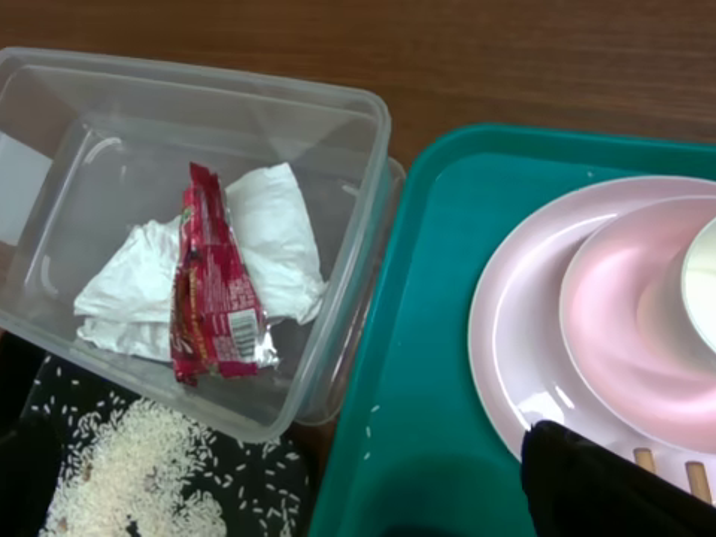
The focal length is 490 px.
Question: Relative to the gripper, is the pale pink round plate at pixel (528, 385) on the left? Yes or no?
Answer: no

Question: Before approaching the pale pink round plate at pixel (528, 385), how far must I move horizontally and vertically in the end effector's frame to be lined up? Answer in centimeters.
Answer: Right 13.5 centimeters, down 10.8 centimeters.

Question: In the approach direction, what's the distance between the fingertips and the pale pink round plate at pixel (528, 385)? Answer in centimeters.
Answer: Approximately 14.8 centimeters.

